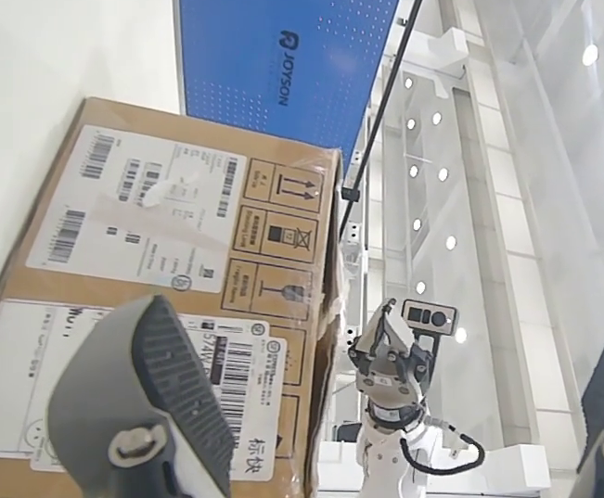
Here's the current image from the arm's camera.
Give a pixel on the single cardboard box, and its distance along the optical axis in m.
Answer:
[161, 231], 0.3m
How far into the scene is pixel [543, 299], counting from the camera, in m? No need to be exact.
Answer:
6.0m
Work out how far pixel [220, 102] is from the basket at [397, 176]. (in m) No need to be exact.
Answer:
I can't find the basket in this picture.
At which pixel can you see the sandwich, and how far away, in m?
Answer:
No sandwich in view, so I can't say.
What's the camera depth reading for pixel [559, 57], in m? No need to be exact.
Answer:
6.3m
